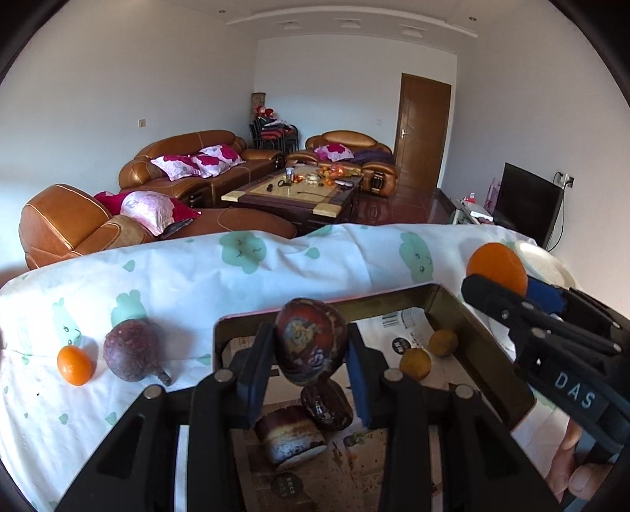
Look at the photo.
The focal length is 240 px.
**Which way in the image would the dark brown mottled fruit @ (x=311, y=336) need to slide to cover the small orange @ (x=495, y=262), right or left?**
right

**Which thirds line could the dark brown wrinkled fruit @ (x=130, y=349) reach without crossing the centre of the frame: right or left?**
left

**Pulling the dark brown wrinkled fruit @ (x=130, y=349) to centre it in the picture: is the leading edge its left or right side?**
right

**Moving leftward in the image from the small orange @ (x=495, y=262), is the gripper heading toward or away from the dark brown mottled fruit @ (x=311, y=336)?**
toward

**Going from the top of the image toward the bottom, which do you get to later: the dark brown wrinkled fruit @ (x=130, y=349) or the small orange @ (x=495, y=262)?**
the dark brown wrinkled fruit

